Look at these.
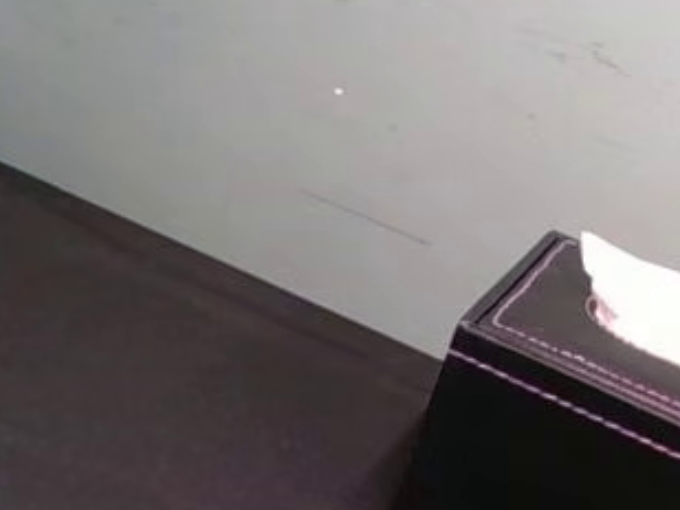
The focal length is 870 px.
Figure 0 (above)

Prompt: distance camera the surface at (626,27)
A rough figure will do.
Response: 0.60 m

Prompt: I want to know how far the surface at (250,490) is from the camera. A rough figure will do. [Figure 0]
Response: 0.32 m

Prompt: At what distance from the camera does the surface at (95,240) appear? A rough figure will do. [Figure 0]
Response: 0.47 m

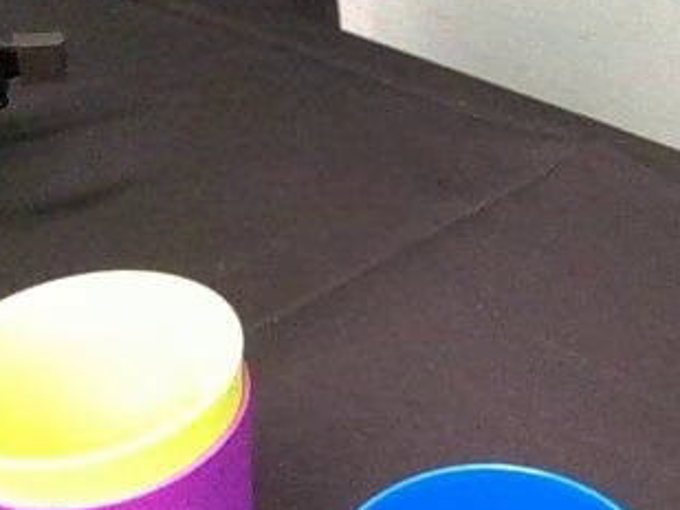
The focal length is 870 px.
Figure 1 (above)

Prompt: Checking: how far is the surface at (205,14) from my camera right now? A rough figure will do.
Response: 0.69 m

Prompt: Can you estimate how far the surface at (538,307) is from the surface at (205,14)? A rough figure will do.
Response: 0.43 m

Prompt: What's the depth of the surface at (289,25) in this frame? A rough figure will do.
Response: 0.66 m

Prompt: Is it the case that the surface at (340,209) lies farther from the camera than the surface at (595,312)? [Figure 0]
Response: yes

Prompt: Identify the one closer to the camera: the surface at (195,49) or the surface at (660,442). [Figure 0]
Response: the surface at (660,442)

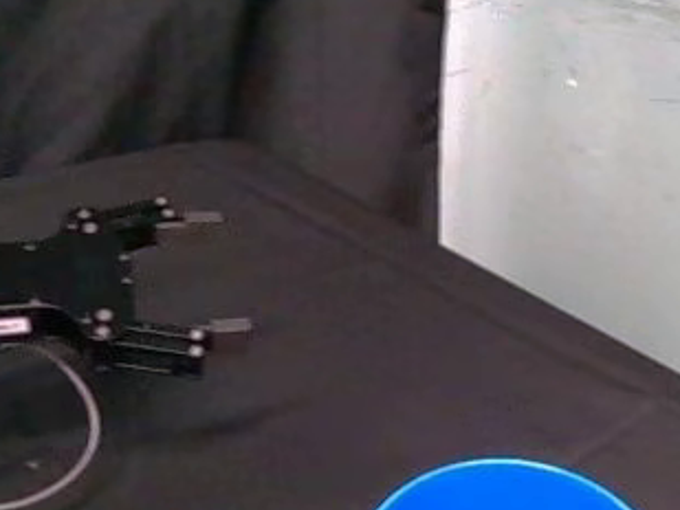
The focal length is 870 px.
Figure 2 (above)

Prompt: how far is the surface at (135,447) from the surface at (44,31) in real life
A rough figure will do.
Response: 0.47 m

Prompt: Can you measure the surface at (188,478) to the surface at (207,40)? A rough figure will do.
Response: 0.54 m

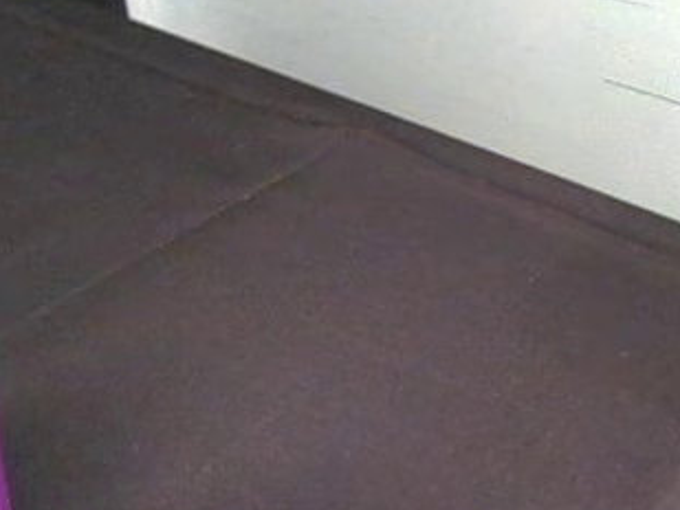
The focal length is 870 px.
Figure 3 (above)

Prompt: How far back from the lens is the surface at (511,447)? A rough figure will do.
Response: 0.31 m

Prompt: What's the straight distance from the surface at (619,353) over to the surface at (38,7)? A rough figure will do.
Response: 0.50 m

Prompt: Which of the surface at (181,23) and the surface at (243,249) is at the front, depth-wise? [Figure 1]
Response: the surface at (243,249)

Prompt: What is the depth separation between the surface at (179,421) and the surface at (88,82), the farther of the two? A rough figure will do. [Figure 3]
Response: 0.24 m

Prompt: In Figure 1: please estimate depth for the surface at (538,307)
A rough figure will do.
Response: 0.35 m

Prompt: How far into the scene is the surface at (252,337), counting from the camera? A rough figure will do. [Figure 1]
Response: 0.34 m

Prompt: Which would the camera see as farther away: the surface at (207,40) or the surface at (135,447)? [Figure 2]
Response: the surface at (207,40)

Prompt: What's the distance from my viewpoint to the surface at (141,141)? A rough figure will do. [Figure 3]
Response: 0.50 m

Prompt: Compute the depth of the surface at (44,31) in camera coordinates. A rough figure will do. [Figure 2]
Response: 0.82 m

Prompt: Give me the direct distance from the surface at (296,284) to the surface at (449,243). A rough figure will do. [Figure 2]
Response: 0.52 m

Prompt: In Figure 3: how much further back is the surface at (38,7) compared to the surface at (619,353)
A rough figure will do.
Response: 0.32 m

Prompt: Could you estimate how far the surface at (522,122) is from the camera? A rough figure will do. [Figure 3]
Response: 0.79 m

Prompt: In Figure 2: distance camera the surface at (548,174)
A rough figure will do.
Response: 0.96 m

